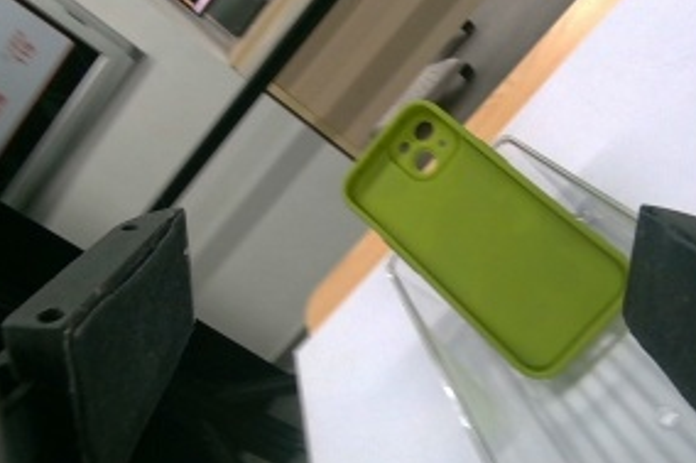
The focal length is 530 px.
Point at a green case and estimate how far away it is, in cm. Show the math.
Position in the image: (513, 260)
Endpoints: (383, 134), (594, 335)
Apparent size = √((594 − 383)² + (335 − 134)²) = 291 px
Physical size ≈ 15.2 cm
Distance = focal length × physical size / apparent size = 530 × 15.2 / 291 = 27.7 cm
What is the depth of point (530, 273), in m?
0.270
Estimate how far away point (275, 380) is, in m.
1.413
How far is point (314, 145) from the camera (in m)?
1.461
